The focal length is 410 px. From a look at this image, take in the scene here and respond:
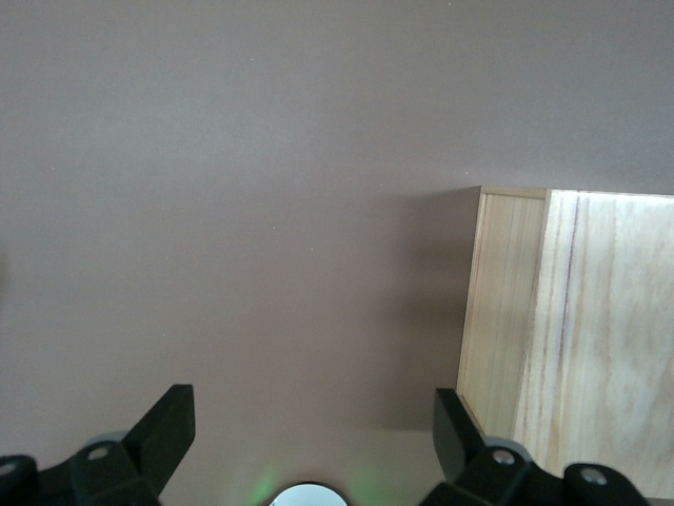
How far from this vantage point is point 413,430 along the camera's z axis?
69.0 centimetres

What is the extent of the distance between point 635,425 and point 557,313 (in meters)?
0.165

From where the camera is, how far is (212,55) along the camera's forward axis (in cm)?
58.7

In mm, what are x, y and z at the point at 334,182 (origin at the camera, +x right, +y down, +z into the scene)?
(-9, -113, 619)

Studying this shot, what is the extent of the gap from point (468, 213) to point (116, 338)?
0.599 metres

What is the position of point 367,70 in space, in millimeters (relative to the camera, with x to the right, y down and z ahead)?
(39, -272, 590)

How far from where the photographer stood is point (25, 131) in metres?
0.607

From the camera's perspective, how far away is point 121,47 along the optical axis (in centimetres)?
58.6

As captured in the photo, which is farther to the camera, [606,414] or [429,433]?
[429,433]

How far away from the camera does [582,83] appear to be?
1.939ft

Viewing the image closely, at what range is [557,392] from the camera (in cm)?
44.6

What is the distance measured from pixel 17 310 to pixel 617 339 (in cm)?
85.2

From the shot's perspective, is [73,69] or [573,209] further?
[73,69]

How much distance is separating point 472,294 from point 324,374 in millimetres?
271

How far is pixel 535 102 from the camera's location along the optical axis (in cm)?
59.6

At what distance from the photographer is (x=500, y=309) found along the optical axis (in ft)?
1.712

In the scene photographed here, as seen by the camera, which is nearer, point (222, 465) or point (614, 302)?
point (614, 302)
